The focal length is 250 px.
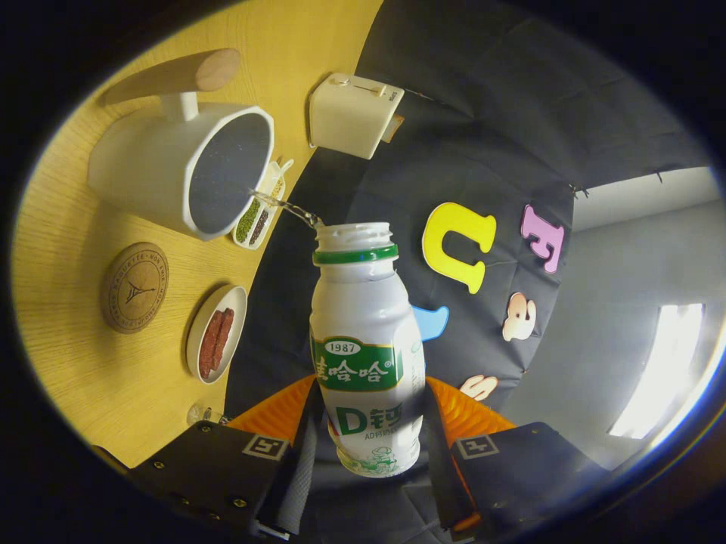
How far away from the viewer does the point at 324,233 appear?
0.11 m

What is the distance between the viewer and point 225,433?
0.206ft

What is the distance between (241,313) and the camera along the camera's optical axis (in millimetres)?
438

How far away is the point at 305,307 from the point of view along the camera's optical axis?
77.0 centimetres

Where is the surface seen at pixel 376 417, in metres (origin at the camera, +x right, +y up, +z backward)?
(0.005, -0.080, -0.099)

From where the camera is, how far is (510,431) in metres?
0.06

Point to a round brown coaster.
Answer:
(134, 286)

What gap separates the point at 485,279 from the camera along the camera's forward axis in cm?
92.9

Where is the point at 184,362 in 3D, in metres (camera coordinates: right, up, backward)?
(-0.279, -0.155, -0.286)

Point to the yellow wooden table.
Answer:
(82, 355)

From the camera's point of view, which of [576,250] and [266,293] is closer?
[266,293]

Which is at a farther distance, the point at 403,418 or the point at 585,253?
the point at 585,253

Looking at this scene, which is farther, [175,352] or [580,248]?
[580,248]

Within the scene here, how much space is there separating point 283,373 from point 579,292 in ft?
6.57

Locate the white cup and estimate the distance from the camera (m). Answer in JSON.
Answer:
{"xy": [187, 170], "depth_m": 0.058}

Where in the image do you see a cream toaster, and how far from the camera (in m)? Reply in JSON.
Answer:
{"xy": [350, 112], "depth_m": 0.385}

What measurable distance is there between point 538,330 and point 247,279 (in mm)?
1306

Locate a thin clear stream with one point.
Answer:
(286,205)

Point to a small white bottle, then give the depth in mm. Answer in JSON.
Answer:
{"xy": [363, 332], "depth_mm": 97}

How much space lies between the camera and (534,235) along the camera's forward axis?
1008 mm

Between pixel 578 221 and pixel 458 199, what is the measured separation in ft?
4.95

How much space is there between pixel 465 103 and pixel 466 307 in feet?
3.52

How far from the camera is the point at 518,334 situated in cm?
98.1
